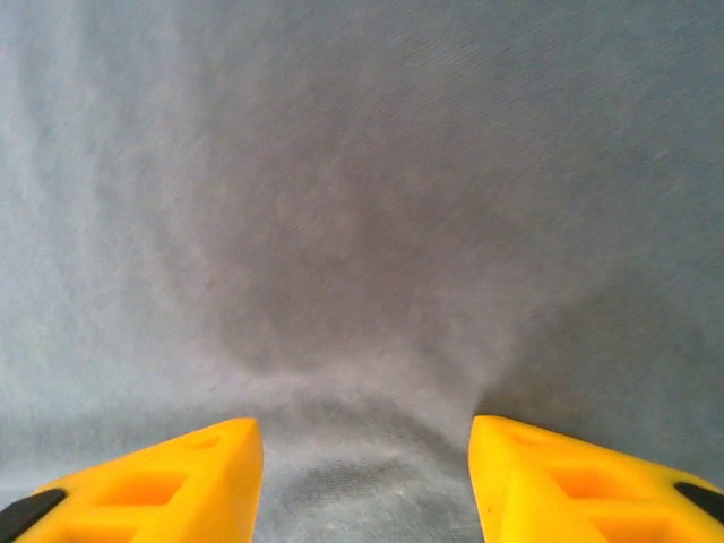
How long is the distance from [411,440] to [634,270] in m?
0.059

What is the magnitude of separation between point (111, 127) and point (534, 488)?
0.373 ft

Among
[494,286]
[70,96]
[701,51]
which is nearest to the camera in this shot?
[701,51]

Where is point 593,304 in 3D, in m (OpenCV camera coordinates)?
(0.042, 0.006, 0.078)

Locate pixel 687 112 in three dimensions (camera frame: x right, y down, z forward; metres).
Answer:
(0.048, -0.023, 0.064)

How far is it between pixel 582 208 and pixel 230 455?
0.072m

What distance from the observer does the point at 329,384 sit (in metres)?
0.106

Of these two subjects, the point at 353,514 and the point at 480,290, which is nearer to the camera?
the point at 480,290

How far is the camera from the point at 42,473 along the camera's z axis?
0.173 meters

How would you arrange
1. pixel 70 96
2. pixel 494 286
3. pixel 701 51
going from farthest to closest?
1. pixel 70 96
2. pixel 494 286
3. pixel 701 51

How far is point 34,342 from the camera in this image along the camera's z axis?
5.77 inches

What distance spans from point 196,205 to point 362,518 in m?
0.091

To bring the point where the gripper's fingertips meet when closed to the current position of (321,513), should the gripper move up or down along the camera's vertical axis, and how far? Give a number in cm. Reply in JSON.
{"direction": "down", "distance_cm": 3.1}

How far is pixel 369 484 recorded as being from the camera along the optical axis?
11.2cm

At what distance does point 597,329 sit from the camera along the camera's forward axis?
79mm

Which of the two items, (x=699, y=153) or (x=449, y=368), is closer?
(x=699, y=153)

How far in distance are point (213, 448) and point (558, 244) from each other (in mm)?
69

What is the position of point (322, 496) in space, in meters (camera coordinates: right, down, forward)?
(-0.009, 0.060, 0.120)

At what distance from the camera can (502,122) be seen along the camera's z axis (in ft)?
0.241

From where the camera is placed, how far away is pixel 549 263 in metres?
0.078

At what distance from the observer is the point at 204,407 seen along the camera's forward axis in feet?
0.412

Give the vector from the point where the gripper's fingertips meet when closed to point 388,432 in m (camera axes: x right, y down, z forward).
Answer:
(0.006, 0.002, 0.011)

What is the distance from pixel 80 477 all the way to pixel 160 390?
0.065m

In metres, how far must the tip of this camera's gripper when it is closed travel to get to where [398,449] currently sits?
0.016

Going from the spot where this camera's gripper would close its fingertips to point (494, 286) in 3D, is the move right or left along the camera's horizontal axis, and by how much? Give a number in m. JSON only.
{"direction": "right", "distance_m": 0.024}

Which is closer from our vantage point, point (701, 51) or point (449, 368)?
point (701, 51)

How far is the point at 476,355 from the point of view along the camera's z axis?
8.9cm
